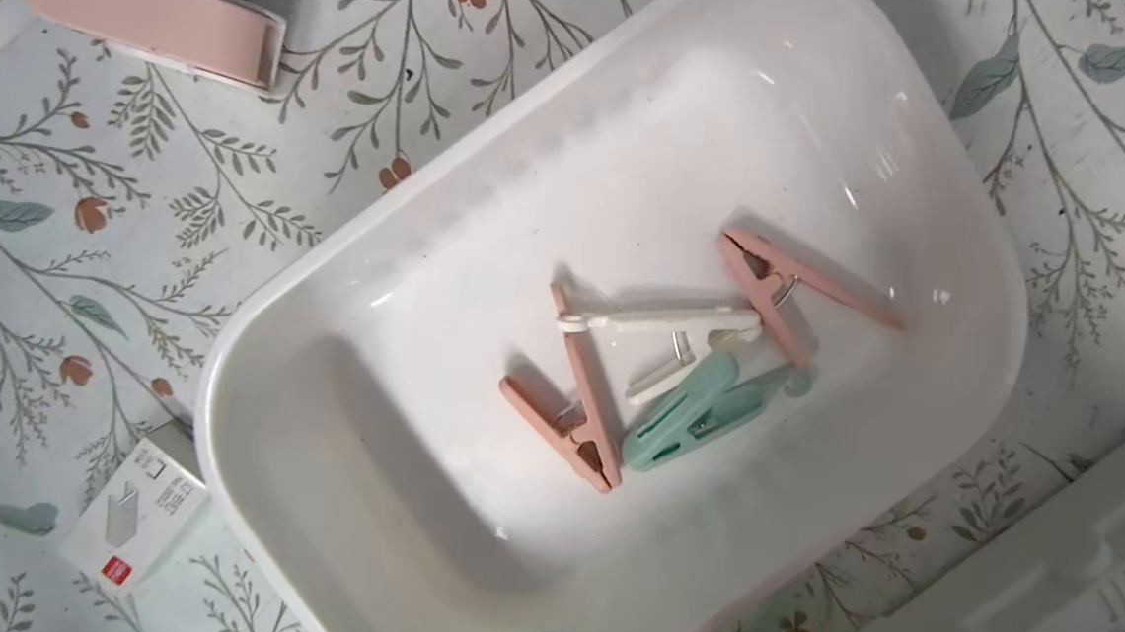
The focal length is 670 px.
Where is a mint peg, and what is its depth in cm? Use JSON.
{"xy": [686, 416], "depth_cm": 24.9}
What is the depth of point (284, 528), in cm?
20.8
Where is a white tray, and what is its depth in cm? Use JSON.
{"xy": [329, 370], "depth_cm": 25.1}
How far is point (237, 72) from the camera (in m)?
0.221
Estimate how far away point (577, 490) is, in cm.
26.8
